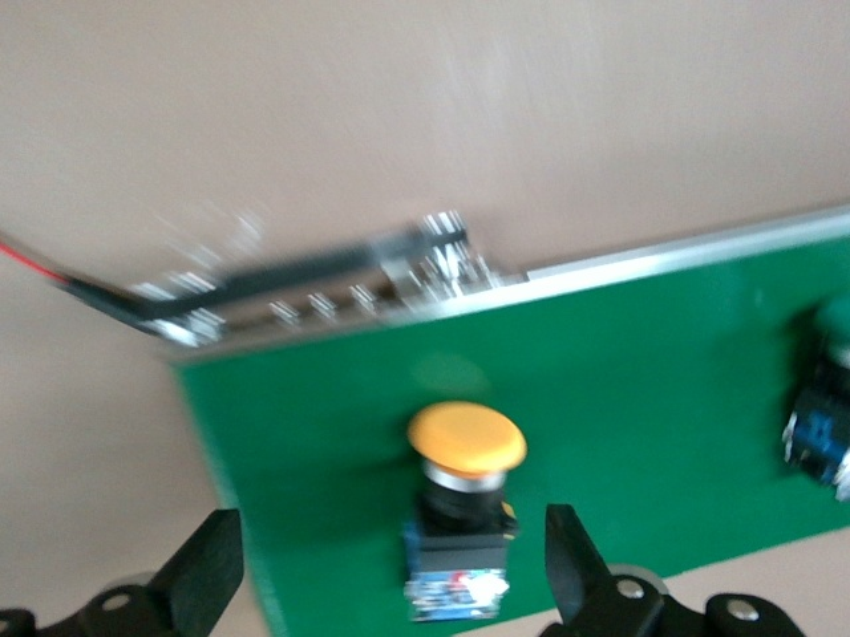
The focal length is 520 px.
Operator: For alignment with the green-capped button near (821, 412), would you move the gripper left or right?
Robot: right
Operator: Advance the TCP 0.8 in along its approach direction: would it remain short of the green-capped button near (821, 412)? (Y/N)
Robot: Y
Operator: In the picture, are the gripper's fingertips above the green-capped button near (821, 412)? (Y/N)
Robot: N
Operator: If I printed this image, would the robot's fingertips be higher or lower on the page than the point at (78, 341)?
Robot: lower
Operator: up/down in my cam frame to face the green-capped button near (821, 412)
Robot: up
